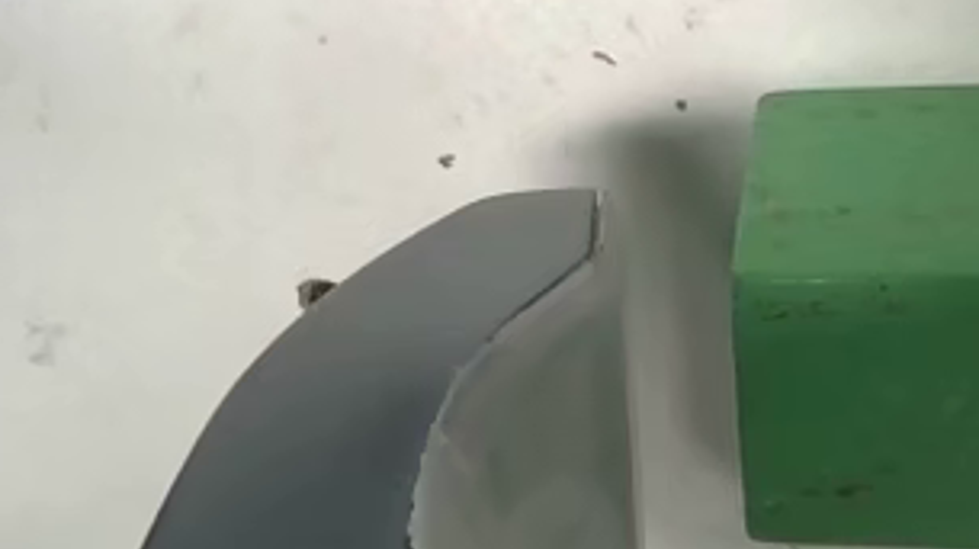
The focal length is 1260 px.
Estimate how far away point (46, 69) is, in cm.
17.2
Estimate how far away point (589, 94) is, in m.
0.16
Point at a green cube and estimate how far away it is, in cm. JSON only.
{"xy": [935, 252], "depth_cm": 12.1}
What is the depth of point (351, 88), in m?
0.17
